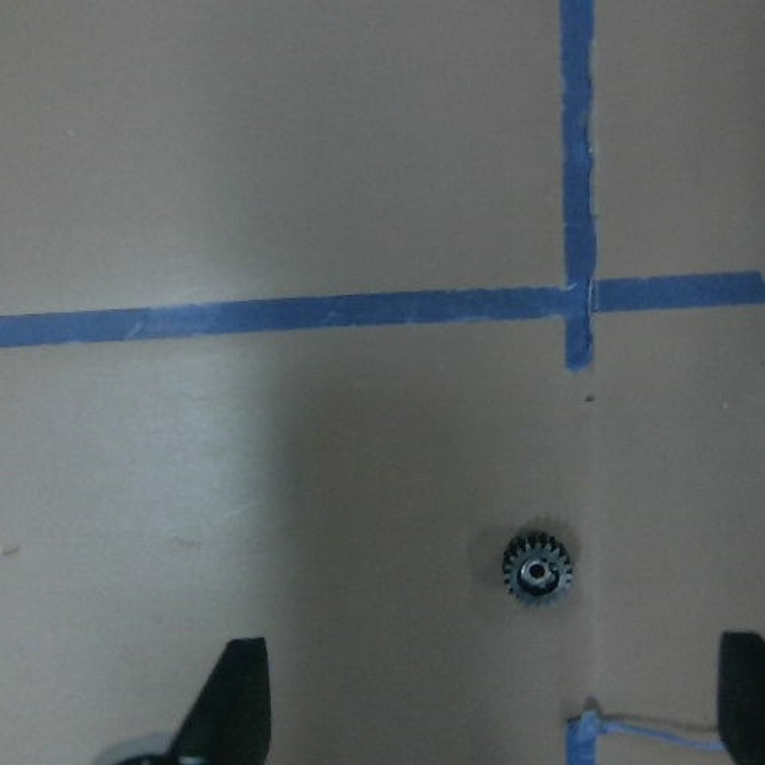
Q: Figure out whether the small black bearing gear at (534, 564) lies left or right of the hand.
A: Right
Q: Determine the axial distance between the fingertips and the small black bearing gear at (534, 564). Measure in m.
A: 0.075m
